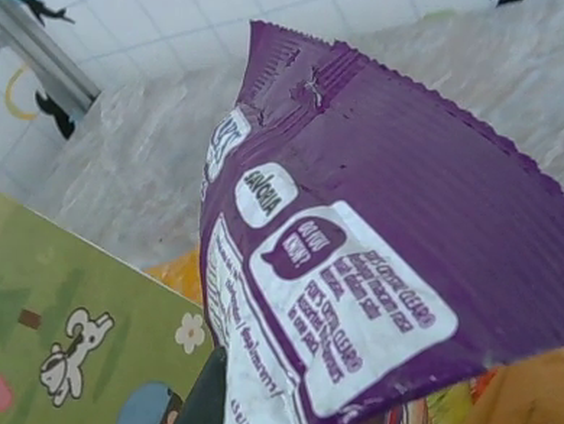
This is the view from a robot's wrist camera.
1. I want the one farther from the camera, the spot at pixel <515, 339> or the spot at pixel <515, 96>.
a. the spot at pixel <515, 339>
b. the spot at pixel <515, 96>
b.
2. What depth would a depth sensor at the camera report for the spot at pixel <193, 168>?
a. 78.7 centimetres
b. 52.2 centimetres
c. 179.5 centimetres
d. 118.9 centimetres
b.
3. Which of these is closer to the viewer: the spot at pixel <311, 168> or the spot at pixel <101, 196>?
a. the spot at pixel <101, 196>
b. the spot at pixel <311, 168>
b.
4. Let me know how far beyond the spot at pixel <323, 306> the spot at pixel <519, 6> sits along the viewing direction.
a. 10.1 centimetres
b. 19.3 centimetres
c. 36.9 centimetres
c.
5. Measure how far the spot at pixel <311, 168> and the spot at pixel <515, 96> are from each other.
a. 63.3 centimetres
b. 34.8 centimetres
b.
